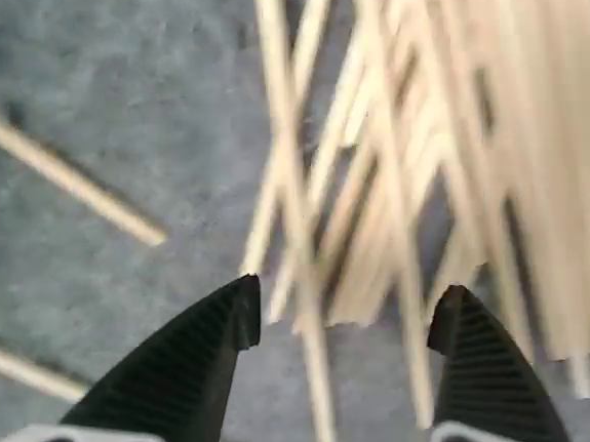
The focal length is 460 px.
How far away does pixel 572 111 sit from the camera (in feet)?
0.420

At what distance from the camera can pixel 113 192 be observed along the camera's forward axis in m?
0.145

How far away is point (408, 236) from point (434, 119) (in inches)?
1.49

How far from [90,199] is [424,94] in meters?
0.103

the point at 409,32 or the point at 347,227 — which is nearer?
the point at 409,32

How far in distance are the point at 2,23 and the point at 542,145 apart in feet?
0.501

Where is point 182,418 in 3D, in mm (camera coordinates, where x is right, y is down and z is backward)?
(-20, 35, -83)

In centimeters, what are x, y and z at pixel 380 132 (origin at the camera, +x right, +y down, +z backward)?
(2.4, -2.5, -13.3)

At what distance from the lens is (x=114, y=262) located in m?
0.156

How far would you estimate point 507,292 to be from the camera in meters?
0.161

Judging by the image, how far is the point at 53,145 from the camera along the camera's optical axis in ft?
0.452

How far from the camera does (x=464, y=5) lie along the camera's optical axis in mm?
116

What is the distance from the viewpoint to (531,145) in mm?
133

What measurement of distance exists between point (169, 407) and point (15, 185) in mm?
97

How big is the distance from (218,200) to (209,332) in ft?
0.174

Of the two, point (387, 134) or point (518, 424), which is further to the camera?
point (387, 134)

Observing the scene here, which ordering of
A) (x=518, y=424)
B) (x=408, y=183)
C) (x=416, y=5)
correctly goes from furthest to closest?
1. (x=408, y=183)
2. (x=416, y=5)
3. (x=518, y=424)

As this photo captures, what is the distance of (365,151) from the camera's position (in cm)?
13.6

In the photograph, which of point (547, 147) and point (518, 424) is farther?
point (547, 147)

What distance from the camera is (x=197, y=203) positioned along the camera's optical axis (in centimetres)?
14.7

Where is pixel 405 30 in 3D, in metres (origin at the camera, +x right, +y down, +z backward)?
(0.029, -0.050, -0.122)

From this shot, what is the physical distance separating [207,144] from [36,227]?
6.3cm

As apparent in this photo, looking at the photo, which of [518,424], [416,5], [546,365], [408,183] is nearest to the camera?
[518,424]
